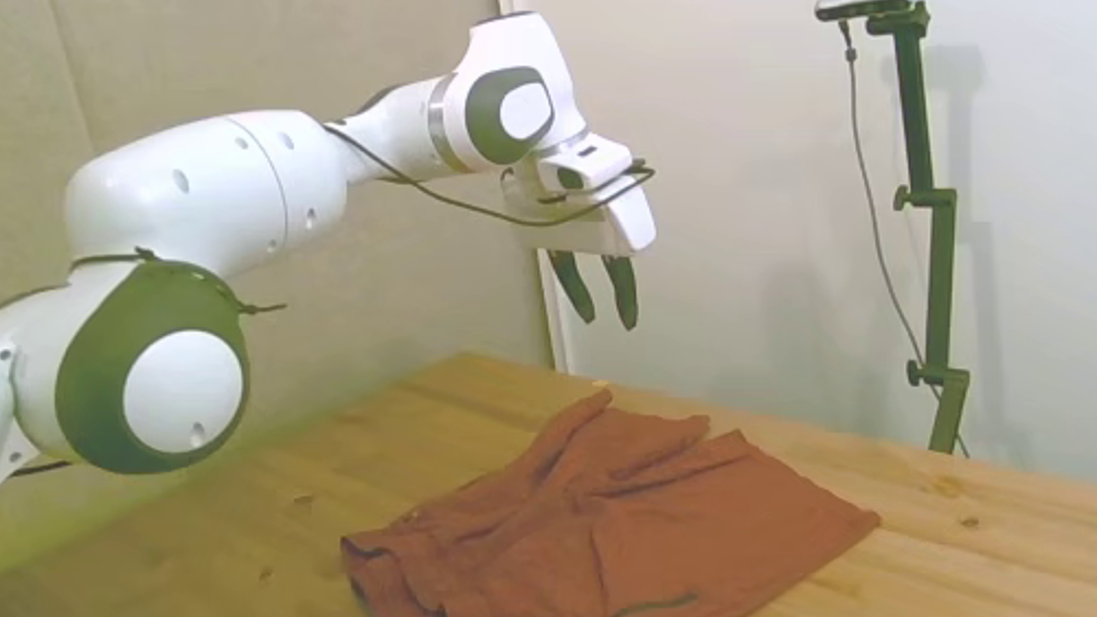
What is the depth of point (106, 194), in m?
0.520
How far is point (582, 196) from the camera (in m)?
0.858
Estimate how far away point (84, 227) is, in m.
0.524
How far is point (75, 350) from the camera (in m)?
0.467
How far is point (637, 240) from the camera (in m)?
0.852
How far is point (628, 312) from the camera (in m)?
0.940
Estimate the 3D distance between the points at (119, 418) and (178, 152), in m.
0.177
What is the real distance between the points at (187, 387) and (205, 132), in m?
0.183
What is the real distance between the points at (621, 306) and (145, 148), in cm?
51.2
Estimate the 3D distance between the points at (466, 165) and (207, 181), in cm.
28.7
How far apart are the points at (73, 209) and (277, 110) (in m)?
0.150
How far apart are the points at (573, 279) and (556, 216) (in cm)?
8.7
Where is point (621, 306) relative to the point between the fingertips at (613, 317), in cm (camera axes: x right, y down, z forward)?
0.8, -1.5, -4.2
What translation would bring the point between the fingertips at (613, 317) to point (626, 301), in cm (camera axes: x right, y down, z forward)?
1.3, -1.9, -4.1
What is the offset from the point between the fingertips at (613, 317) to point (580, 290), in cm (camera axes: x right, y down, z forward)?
-3.7, -2.9, 0.3
